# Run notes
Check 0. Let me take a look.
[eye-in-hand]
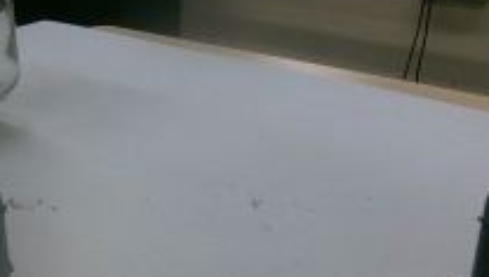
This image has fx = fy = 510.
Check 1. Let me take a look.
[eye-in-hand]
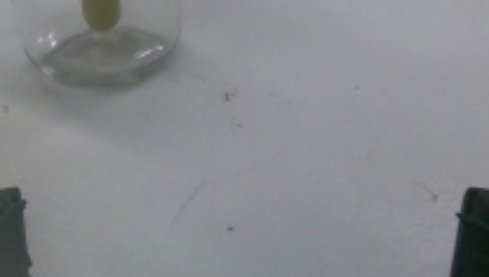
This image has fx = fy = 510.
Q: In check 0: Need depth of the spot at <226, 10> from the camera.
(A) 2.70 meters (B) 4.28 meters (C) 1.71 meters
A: C
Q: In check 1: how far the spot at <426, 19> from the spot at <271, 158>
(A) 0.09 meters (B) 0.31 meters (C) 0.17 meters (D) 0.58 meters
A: C
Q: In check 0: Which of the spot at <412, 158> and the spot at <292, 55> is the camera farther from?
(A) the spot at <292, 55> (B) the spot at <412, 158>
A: A
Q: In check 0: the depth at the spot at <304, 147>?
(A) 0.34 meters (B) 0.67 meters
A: A
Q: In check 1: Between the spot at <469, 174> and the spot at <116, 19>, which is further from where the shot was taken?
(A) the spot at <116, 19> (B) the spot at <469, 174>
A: A
